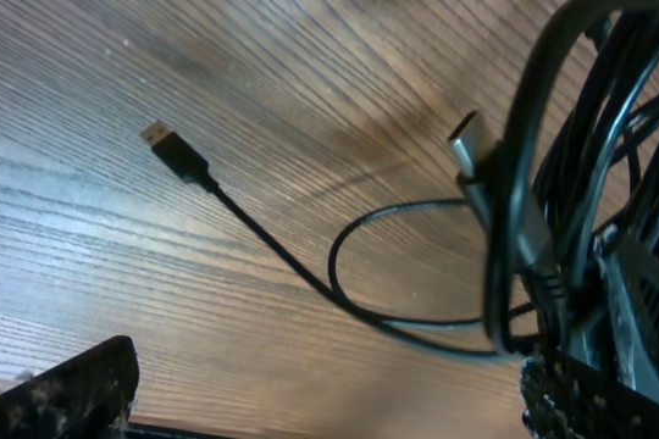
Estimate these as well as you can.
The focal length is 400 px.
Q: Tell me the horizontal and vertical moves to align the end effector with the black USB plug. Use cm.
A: 9.5 centimeters to the left, then 0.4 centimeters up.
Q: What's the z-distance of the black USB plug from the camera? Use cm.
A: 23.7 centimeters.
